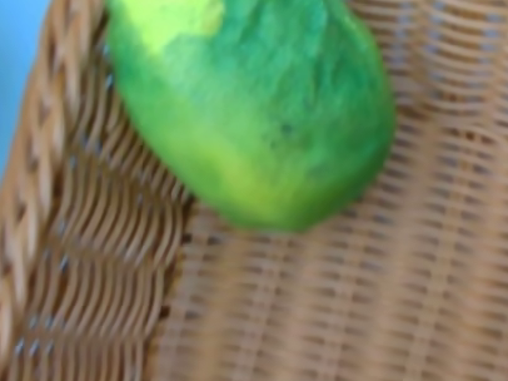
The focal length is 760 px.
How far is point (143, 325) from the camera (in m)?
0.22
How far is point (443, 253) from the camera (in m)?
0.23
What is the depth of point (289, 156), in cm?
17.3
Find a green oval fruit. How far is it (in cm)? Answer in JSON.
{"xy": [254, 97], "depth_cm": 16.6}
